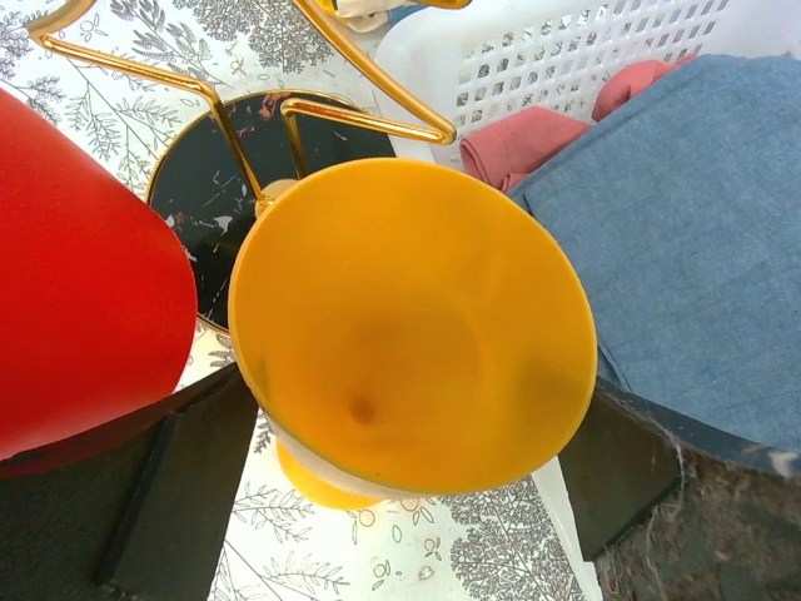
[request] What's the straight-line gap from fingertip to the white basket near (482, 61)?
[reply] 16.1 centimetres
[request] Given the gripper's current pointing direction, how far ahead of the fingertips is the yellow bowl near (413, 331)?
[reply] 0.9 centimetres
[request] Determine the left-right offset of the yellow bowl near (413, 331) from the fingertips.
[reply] right 0.3 centimetres
